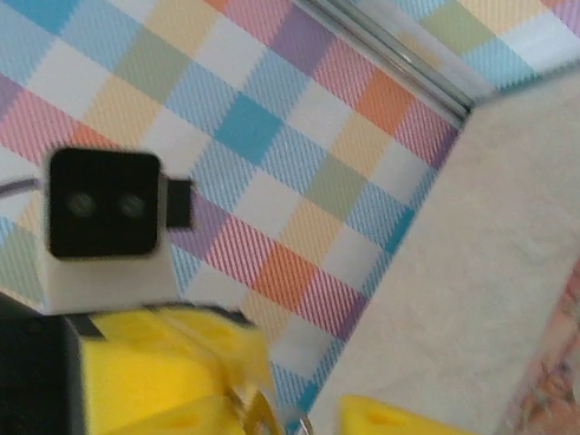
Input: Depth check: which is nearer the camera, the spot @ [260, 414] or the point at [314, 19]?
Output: the spot @ [260, 414]
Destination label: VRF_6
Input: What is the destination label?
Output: VRF_6
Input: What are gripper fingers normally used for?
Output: Grasping and holding objects
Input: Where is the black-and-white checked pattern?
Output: The checked pattern isn't black and white; it has many colours, including blue, pink, orange and purple.
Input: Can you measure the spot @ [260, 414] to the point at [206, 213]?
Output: 64.2 centimeters
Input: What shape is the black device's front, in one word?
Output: Square
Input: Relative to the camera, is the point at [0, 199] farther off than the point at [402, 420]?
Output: yes
